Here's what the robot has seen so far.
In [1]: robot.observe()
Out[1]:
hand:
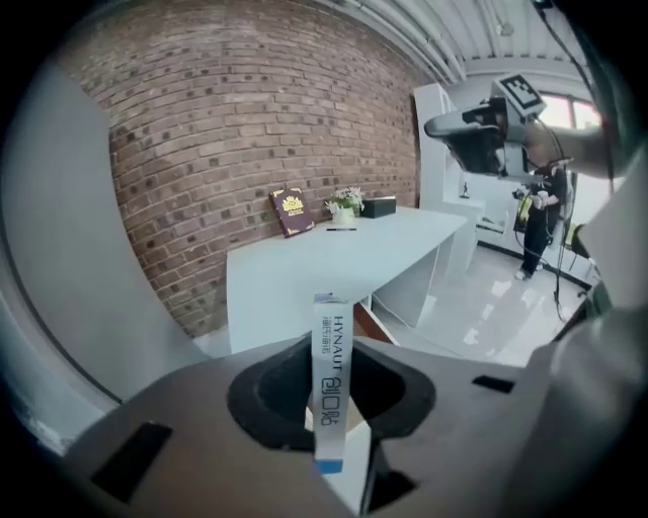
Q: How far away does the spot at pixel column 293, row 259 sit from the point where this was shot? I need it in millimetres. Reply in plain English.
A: Roughly 488 millimetres from the viewpoint.
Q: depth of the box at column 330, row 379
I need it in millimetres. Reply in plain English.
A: Estimated at 84 millimetres.
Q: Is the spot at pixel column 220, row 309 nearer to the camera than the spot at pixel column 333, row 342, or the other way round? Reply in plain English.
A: The spot at pixel column 333, row 342 sits closer.
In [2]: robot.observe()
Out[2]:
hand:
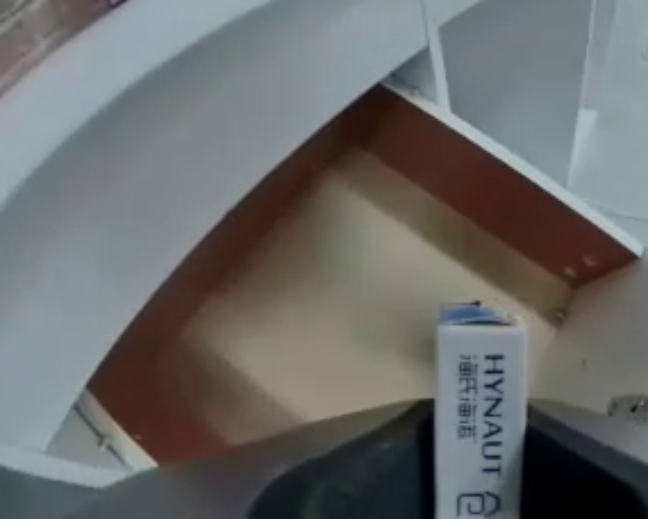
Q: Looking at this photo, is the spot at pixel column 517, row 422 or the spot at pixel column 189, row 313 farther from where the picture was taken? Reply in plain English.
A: Farther: the spot at pixel column 189, row 313
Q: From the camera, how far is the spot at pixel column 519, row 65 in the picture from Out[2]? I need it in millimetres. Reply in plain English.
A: It's roughly 591 millimetres from the lens.
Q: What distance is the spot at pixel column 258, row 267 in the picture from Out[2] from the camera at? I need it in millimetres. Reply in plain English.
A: Maybe 315 millimetres.
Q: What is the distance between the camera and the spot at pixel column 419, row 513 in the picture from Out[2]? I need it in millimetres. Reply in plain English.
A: The spot at pixel column 419, row 513 in the picture from Out[2] sits about 85 millimetres away.
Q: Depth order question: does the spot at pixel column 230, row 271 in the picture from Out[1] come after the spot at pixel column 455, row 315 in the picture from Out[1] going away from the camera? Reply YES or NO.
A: NO
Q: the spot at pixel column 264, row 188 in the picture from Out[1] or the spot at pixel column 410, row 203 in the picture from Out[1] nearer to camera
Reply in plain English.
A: That's the spot at pixel column 264, row 188 in the picture from Out[1].
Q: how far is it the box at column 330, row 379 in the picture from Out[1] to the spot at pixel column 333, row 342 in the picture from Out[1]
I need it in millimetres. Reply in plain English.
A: I'd say 27 millimetres.
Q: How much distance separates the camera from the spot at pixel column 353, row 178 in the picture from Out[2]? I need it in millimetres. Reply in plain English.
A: It's 320 millimetres away.
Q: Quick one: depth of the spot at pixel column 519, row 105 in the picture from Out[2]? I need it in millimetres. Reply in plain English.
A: 670 millimetres.
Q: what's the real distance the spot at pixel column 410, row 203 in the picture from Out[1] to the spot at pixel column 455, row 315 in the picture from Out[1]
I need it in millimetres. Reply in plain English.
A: The distance is about 1122 millimetres.
